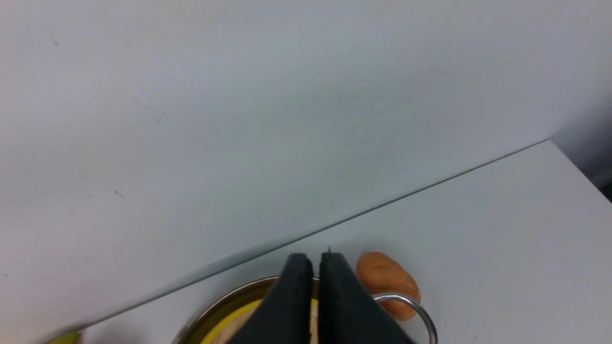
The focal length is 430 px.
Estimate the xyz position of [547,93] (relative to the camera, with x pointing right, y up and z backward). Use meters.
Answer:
(0.315, 0.110, -0.572)

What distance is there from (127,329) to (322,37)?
1.335 ft

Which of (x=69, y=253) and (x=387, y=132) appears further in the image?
(x=387, y=132)

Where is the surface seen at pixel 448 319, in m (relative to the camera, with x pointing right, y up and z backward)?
(0.183, -0.185, -0.564)

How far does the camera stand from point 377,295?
0.515 meters

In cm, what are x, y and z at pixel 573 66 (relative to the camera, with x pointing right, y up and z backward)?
(33.2, 13.9, -54.1)

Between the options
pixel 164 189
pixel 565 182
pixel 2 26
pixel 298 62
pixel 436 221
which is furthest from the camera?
pixel 565 182

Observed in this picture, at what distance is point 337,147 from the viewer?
44.8cm

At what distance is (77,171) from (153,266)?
182 mm

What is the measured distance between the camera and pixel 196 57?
288mm

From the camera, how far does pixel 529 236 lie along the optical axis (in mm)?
661

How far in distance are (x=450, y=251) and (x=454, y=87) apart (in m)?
0.270

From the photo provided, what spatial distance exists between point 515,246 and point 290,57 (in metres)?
0.495

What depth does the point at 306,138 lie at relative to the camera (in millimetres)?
412

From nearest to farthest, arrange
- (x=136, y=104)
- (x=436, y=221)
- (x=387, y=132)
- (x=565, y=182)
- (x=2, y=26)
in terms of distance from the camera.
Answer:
(x=2, y=26)
(x=136, y=104)
(x=387, y=132)
(x=436, y=221)
(x=565, y=182)

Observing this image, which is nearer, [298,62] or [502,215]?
[298,62]

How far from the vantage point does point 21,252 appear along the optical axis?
0.368m

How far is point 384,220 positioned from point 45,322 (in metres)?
0.446

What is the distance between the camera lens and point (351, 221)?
0.636 meters

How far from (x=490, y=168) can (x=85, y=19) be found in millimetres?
662

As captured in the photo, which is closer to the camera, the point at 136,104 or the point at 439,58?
the point at 136,104

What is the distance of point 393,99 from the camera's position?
42.0cm

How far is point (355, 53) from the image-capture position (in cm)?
34.7
